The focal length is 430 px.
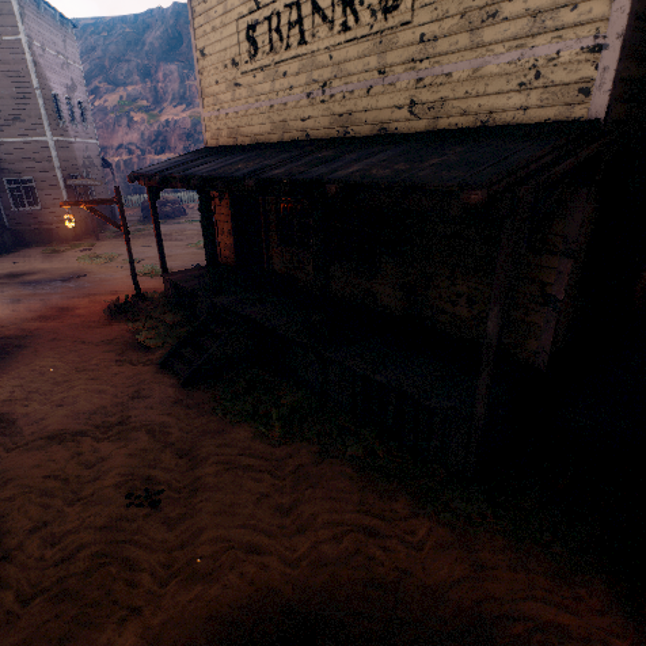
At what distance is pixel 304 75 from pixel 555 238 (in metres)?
5.82

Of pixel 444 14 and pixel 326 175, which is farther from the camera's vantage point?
pixel 444 14

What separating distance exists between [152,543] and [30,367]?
654 cm

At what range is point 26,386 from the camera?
8.44 meters

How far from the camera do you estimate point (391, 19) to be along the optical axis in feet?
23.7

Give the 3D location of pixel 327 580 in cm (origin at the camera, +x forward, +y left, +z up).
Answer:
(437, -4, -273)

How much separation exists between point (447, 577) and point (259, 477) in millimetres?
2663

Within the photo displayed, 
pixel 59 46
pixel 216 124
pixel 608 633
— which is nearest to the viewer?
pixel 608 633

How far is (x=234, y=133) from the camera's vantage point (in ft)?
37.2

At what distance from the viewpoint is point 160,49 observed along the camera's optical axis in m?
56.2

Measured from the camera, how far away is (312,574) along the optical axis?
443 centimetres

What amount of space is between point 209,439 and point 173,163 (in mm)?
7386

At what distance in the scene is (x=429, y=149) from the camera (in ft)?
19.5

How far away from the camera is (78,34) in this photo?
59.4 metres

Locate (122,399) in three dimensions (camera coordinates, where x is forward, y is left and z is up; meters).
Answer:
(7.85, 3.78, -1.47)

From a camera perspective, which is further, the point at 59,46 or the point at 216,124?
the point at 59,46

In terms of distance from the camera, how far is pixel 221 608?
13.3ft

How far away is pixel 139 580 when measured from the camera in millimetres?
4319

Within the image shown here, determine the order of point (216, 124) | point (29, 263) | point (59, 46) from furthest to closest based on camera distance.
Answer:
point (59, 46) > point (29, 263) > point (216, 124)

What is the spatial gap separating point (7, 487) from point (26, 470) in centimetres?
37

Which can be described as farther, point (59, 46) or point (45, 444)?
point (59, 46)

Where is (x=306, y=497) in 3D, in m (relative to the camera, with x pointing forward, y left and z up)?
(5.49, 0.23, -2.31)

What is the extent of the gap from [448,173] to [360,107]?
4.01 metres
